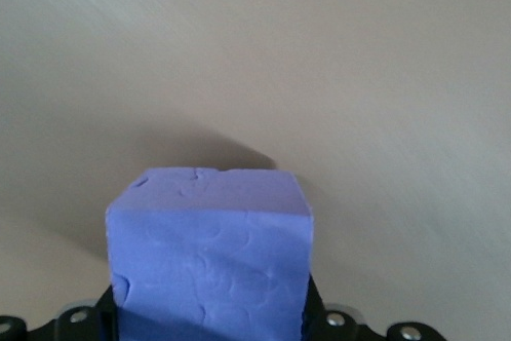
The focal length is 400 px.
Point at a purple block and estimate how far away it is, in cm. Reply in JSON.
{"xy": [210, 245], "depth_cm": 11.5}
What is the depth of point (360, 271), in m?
0.19
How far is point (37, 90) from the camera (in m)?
0.17
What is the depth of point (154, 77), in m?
0.17
